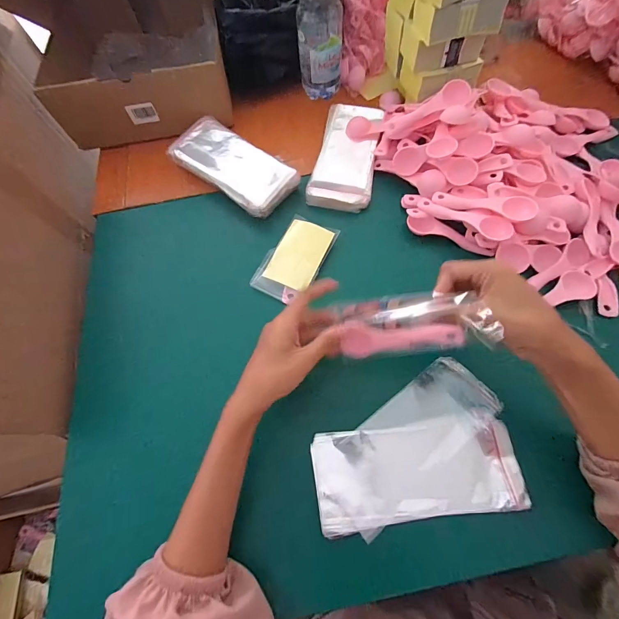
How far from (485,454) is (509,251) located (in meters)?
0.223

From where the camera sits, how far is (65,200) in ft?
1.544

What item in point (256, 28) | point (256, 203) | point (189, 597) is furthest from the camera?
point (256, 28)

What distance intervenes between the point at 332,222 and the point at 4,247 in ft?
1.265

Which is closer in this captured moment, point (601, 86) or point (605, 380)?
point (605, 380)

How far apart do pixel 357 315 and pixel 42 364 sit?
13.85 inches

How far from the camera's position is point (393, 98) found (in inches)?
19.76

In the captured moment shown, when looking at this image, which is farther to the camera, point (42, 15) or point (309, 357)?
point (42, 15)

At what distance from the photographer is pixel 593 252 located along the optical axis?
384 millimetres

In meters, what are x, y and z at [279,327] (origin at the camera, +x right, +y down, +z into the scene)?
(-0.028, 0.014, 0.301)

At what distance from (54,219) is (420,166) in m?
0.512

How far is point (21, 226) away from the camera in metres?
0.379

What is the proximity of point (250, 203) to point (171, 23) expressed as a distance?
453 mm

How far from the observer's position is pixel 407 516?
0.310 m

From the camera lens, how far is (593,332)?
1.215ft

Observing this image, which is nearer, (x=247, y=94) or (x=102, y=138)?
(x=102, y=138)

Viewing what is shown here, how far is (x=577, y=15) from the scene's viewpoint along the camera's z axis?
50.0 centimetres

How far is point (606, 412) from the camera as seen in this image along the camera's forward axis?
260mm

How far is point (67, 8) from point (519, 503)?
89.5 centimetres

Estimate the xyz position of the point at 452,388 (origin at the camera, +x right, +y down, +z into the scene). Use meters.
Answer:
(0.148, 0.079, 0.350)

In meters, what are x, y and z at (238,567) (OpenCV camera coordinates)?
(-0.060, 0.213, 0.290)

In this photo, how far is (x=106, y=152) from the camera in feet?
1.660

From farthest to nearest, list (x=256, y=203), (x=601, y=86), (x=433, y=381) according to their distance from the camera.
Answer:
(x=601, y=86)
(x=256, y=203)
(x=433, y=381)
